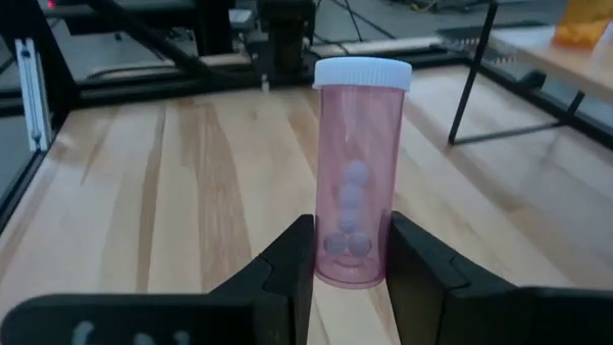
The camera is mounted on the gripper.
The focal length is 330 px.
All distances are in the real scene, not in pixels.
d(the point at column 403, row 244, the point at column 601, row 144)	20.9 inches
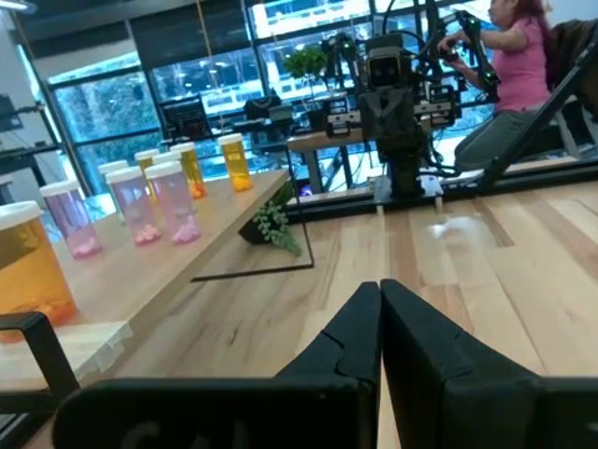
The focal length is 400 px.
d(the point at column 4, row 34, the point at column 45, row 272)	203.3 inches
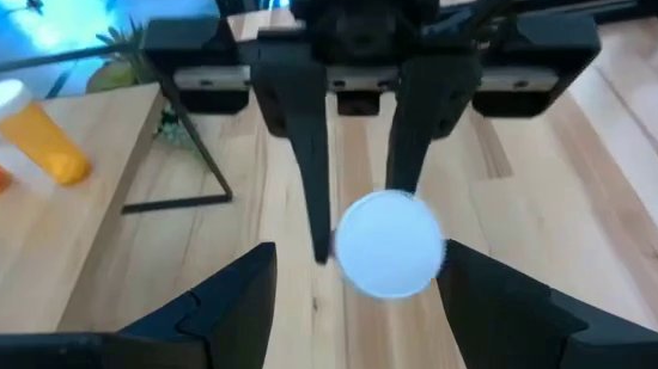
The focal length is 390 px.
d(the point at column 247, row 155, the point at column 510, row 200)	10.8 inches
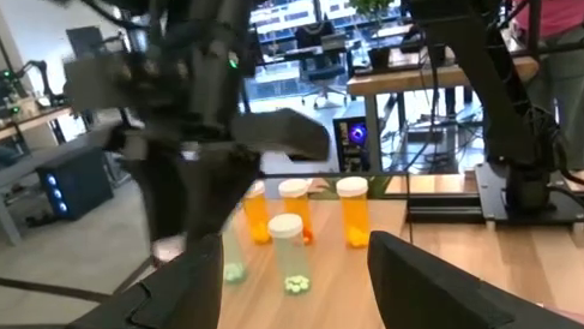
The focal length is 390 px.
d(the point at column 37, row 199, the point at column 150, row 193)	148.9 inches
